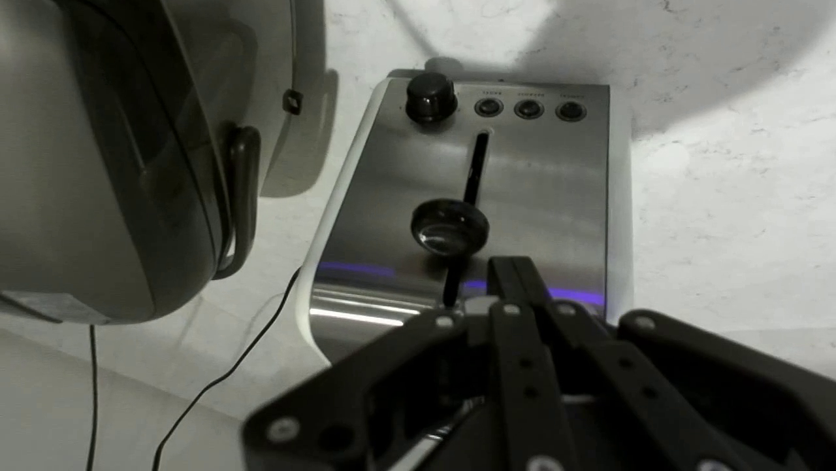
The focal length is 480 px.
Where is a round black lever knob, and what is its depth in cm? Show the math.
Position in the image: (431, 93)
Edges: (431, 72), (431, 122)
Apparent span = 122 - 72 = 50 px
True span ≈ 2.8 cm
Depth = focal length · true span / apparent span = 480 · 2.8 / 50 = 26.9 cm
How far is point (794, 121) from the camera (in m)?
0.291
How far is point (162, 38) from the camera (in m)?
0.155
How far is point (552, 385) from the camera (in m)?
0.091
